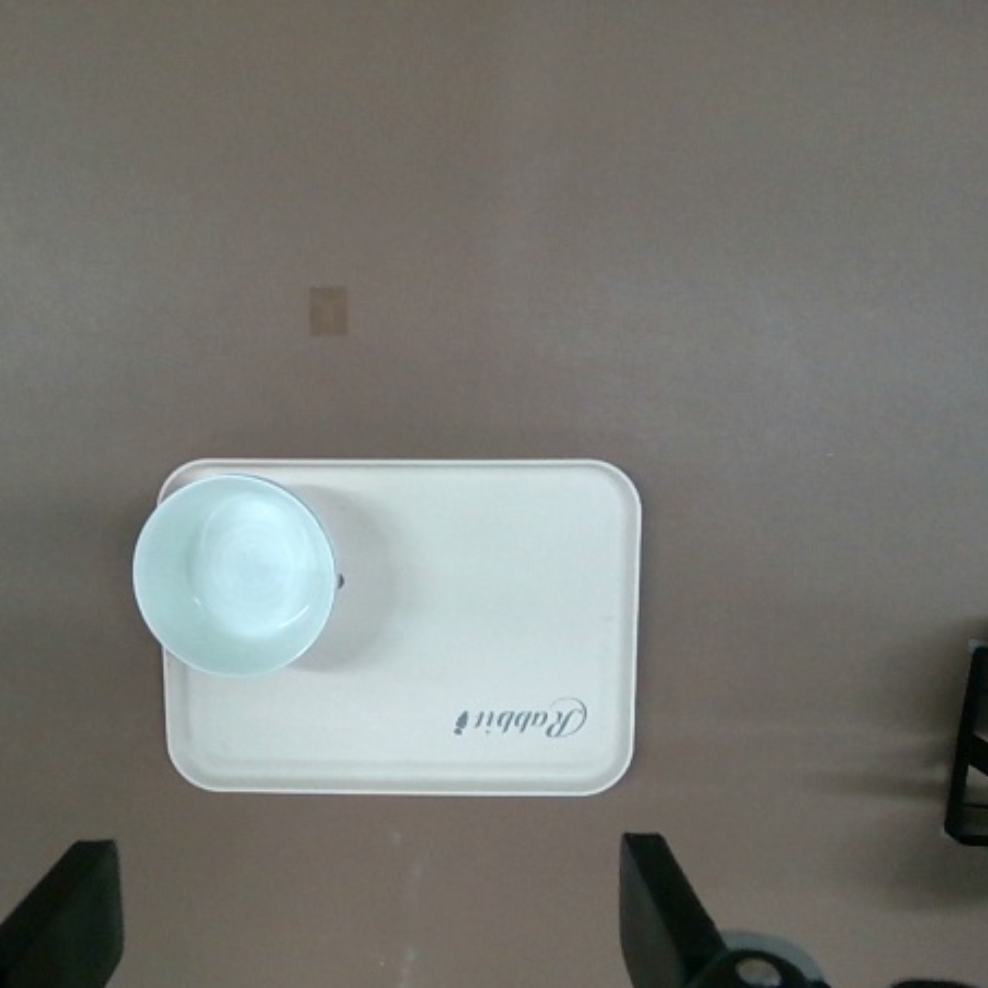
> Relative to the gripper's current aim, how far over and up or down is the light blue cup seen at x=234, y=555, in centimetres?
Correction is 11 cm to the left and 2 cm up.
> How far does the camera sit from the light blue cup seen at x=234, y=555, in centimetres?
Its depth is about 53 cm.
